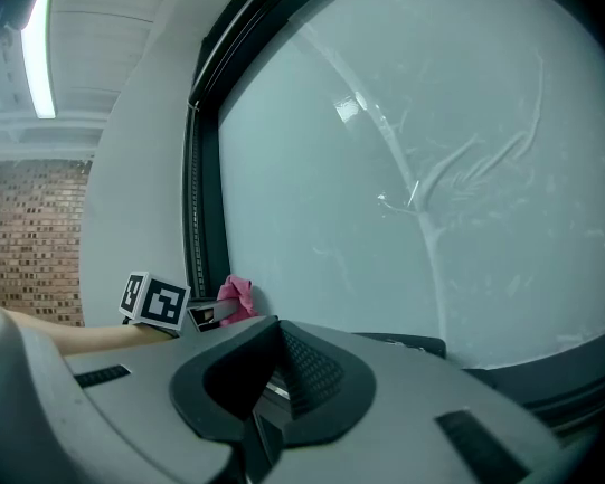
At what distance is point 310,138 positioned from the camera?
0.236 metres

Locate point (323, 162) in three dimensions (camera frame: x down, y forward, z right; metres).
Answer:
(-0.111, 0.224, 0.032)

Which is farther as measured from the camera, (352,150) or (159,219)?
(159,219)

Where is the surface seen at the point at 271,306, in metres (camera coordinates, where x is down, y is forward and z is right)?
(0.124, 0.306, -0.057)

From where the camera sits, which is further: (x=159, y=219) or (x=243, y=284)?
(x=159, y=219)

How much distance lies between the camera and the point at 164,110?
0.385m

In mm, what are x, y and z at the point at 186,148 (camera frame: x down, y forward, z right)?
(-297, 409, -359)

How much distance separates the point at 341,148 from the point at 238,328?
0.228 m

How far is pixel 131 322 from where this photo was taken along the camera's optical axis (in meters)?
0.149

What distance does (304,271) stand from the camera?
253mm

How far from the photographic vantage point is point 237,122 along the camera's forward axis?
37.8 centimetres

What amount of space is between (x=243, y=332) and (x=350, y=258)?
15.8cm

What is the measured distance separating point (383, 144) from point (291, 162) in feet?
0.480

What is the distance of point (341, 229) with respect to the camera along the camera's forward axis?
0.213 meters

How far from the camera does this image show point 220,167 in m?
0.440

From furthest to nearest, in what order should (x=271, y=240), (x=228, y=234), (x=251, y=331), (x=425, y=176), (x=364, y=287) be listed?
(x=228, y=234)
(x=271, y=240)
(x=364, y=287)
(x=425, y=176)
(x=251, y=331)

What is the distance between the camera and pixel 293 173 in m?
0.262

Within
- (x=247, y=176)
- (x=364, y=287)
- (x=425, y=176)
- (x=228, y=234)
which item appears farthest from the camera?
(x=228, y=234)

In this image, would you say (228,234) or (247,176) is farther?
(228,234)

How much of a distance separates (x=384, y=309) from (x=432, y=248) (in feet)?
0.270

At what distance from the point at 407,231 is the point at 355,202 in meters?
0.069

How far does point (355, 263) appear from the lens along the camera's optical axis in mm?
203

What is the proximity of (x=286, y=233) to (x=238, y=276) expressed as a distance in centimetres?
19.4
